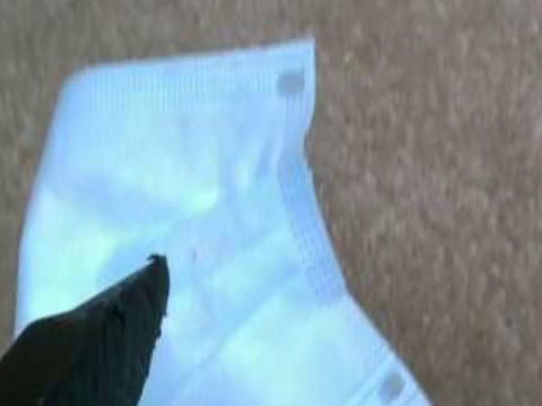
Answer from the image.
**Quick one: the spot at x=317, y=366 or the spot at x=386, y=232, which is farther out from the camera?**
spot at x=386, y=232

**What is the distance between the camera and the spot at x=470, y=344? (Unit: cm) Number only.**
15.3

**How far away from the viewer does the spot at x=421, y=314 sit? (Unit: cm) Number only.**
15.9

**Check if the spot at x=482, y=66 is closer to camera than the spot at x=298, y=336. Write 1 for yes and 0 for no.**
0

